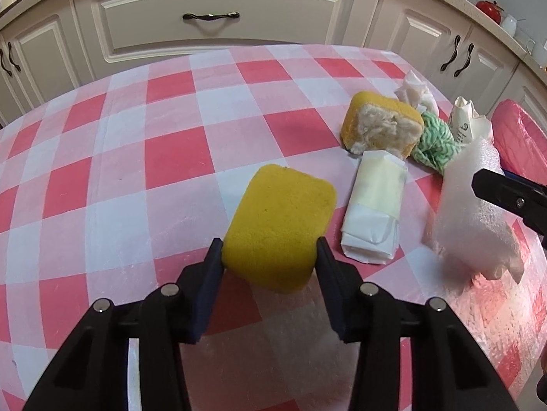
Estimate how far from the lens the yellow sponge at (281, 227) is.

119mm

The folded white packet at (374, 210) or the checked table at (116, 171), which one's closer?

The folded white packet

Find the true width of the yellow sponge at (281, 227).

44mm

